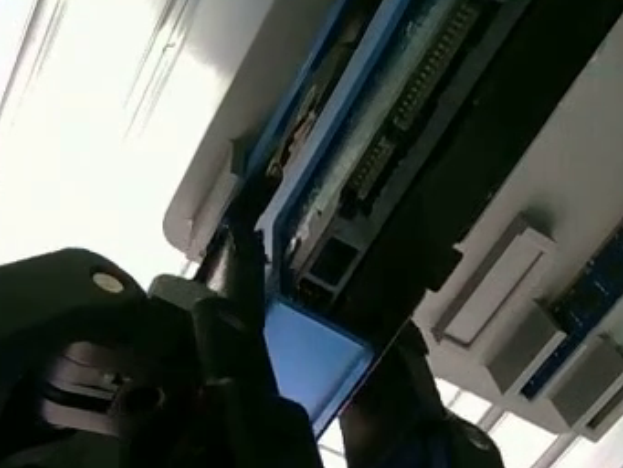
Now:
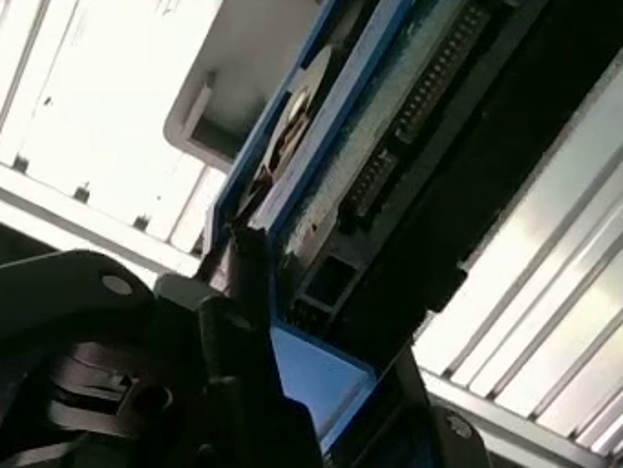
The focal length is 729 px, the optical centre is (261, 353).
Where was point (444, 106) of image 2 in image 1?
moved
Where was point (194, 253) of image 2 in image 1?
hidden
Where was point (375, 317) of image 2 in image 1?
moved
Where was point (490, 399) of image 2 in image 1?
out of view
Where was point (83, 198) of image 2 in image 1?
hidden
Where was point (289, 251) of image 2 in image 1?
moved
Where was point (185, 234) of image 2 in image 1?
hidden
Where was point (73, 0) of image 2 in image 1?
[22, 31]
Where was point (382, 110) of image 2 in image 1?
moved
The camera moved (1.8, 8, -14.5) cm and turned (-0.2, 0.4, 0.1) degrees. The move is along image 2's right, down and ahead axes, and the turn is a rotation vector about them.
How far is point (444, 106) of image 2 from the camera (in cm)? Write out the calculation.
Match in image 1: it moved, so can't triangulate
Depth by eye ~ 10.4 cm
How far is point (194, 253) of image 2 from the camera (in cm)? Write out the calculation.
Match in image 1: hidden, so can't triangulate
Depth by eye ~ 47.3 cm
